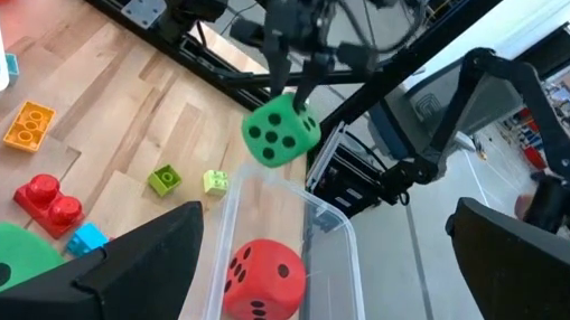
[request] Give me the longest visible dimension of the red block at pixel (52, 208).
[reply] Approximately 62 millimeters.
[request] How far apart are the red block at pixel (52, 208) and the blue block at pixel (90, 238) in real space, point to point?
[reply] Approximately 48 millimeters.
